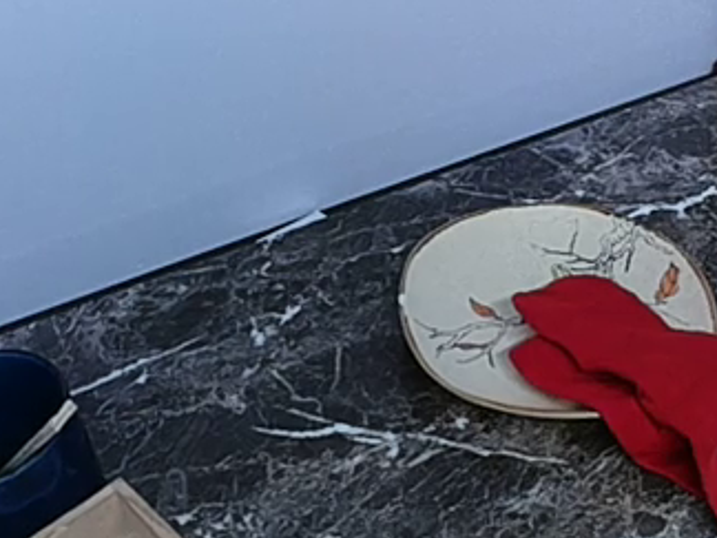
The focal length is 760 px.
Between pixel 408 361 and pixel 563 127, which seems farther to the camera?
pixel 563 127

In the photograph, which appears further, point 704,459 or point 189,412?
point 189,412

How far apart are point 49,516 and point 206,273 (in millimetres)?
247

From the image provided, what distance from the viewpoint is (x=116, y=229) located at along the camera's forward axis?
53.8 centimetres

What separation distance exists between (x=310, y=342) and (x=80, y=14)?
0.845ft

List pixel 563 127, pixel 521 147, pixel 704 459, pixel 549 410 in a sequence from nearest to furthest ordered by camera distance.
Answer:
pixel 704 459
pixel 549 410
pixel 521 147
pixel 563 127

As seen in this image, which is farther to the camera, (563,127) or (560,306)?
(563,127)

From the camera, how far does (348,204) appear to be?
625mm

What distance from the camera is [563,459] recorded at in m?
0.384

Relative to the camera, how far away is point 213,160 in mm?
551

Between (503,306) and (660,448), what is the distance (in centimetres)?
14.1

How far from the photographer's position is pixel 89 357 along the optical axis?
470 millimetres

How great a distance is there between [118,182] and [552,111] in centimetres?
41.0

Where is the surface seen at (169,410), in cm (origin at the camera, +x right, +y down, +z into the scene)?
(-11.0, 8.4, 43.1)

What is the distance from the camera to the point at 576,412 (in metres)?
0.371

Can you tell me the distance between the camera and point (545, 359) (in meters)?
0.408

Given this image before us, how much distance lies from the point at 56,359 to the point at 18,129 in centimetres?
15.6

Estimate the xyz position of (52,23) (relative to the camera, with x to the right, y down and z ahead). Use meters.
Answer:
(-0.194, -0.157, 0.440)

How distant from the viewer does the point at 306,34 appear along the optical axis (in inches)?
21.11

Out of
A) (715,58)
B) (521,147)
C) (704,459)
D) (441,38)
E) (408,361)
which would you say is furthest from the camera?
(715,58)

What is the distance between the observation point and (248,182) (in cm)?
57.6

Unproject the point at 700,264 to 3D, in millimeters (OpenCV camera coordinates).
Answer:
(242, -2, 503)

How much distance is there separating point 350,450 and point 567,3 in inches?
18.15
